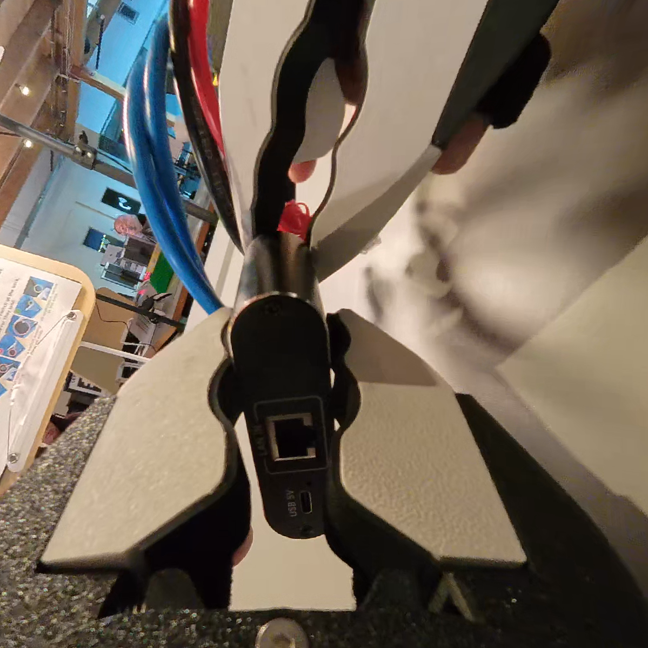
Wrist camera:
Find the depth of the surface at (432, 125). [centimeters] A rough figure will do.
12 centimeters.

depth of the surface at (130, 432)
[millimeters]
79 millimeters.

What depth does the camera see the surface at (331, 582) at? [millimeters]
177 millimeters.

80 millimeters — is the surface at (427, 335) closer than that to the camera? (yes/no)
No.

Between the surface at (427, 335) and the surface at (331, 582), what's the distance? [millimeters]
112 millimeters.

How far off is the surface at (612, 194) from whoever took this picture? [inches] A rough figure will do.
6 inches.

